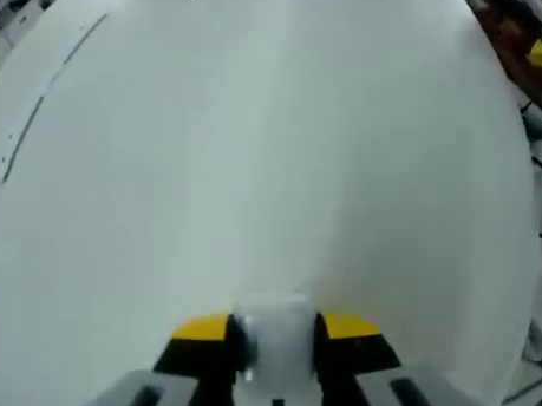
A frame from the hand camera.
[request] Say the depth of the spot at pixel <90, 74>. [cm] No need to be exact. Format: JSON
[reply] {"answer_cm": 20}
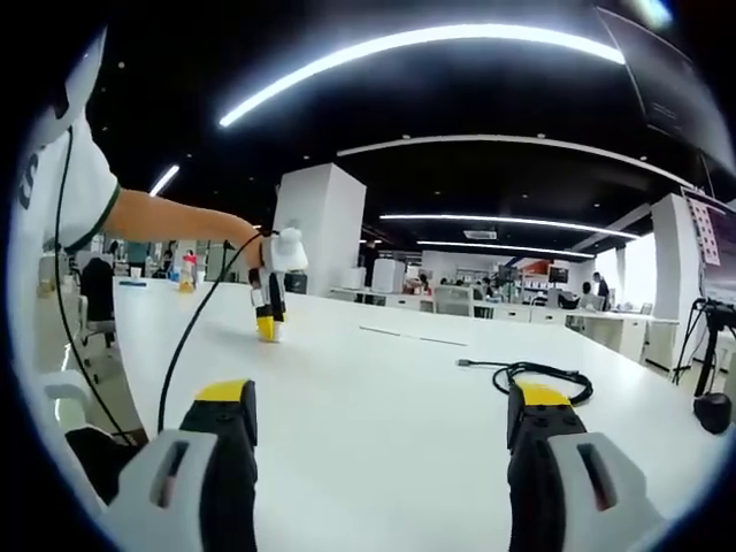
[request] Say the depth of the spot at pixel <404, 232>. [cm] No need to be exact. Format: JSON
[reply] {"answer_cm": 600}
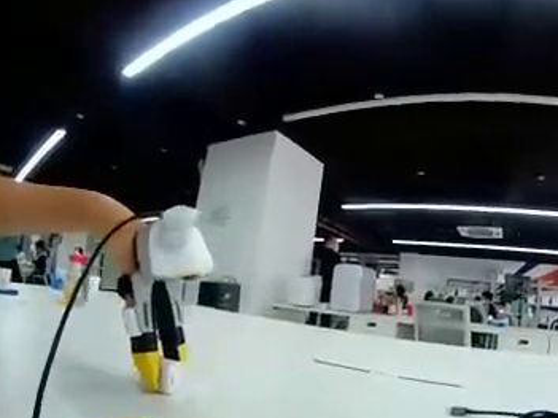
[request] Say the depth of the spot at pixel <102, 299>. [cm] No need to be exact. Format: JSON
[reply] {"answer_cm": 129}
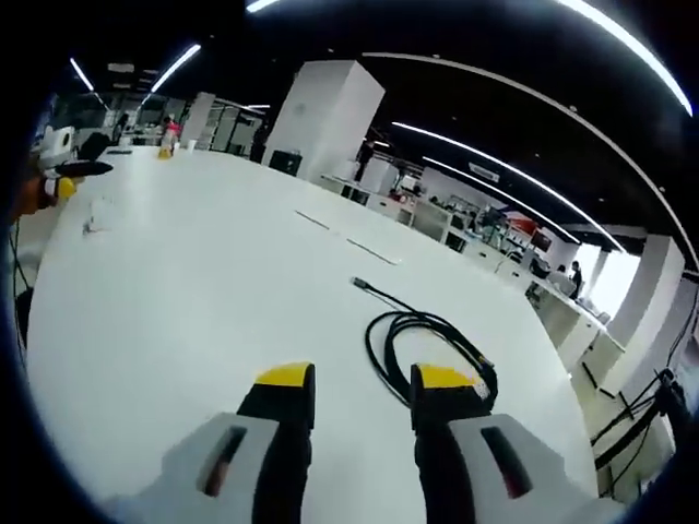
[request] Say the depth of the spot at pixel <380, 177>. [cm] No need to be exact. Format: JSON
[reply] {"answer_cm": 253}
